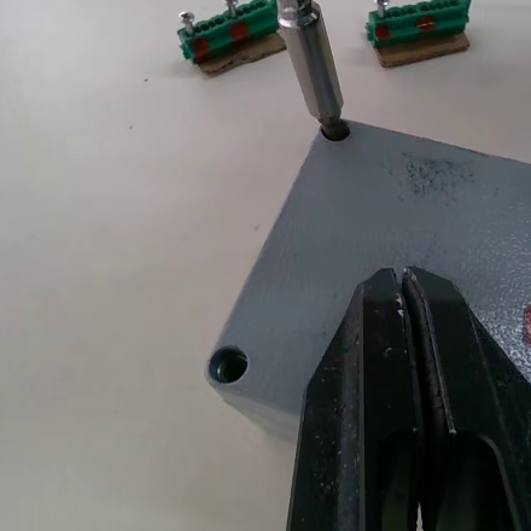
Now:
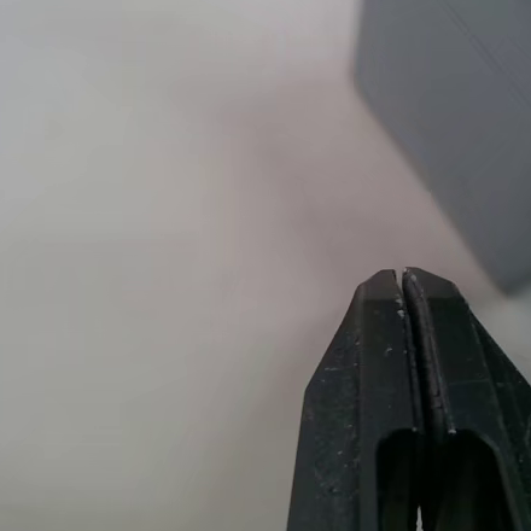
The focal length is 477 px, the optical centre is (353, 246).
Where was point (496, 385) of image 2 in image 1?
on the gripper
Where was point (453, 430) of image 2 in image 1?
on the gripper
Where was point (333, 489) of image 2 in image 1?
on the gripper
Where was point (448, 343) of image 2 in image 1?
on the gripper
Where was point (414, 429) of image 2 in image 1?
on the gripper
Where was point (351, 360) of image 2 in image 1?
on the gripper
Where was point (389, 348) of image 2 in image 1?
on the gripper
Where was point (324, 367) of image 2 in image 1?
on the gripper
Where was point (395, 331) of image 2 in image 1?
on the gripper
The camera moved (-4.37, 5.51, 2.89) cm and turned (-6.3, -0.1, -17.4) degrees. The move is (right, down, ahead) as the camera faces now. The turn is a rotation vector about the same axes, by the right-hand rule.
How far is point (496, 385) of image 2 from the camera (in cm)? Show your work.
Same point in image 1: it moves with the camera, so can't triangulate
Depth ~ 6.3 cm
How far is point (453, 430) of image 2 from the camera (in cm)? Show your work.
Same point in image 1: it moves with the camera, so can't triangulate
Depth ~ 5.7 cm
